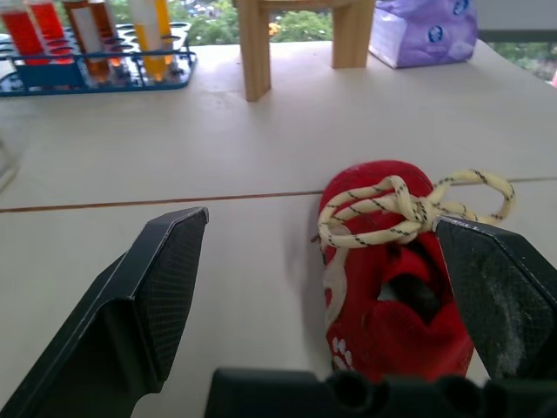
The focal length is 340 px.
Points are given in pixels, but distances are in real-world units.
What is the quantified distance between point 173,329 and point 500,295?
7.1 cm

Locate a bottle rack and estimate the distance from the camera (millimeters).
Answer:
[52,77], 417 millimeters

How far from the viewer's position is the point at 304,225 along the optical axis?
0.228 m

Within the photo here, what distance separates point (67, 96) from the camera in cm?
42.5

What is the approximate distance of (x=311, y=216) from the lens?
0.773ft

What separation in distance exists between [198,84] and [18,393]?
43.9 centimetres

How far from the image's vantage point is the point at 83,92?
428mm

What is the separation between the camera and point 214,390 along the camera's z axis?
0.162 ft

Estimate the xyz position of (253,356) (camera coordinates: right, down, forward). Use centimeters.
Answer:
(-1.2, 6.9, 16.0)

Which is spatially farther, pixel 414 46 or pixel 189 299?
pixel 414 46

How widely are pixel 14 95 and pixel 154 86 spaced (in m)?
0.177

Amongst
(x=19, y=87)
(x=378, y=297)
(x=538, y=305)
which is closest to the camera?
(x=538, y=305)

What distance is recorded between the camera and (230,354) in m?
0.158

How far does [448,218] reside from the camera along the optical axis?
100mm

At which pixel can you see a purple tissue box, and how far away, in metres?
(424, 33), 0.445 metres

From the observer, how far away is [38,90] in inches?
16.70

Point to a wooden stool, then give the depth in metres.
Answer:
(351, 37), 0.442 metres

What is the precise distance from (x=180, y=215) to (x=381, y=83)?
0.409 metres

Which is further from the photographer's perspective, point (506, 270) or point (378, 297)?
point (378, 297)

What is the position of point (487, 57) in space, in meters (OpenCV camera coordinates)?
(0.312, -0.227, 0.502)
